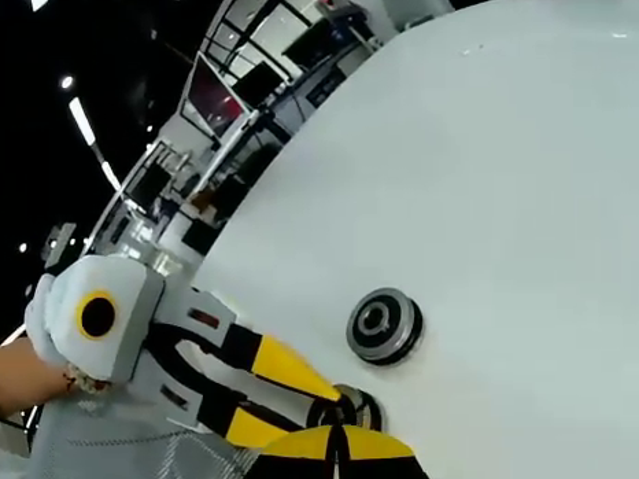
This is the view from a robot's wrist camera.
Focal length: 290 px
Question: distance camera point 283,40
(Unit: cm)
Answer: 329.4 centimeters.

Question: What depth would a depth sensor at the camera report for point 333,159? (Unit: cm)
Answer: 39.8 centimeters.

Question: Which is the more distant of point 255,214 and point 536,165?
Answer: Point 255,214.

Question: In this photo, does point 254,286 lie less than 60 centimeters from the point the shot was taken from? True or false?
Answer: True.

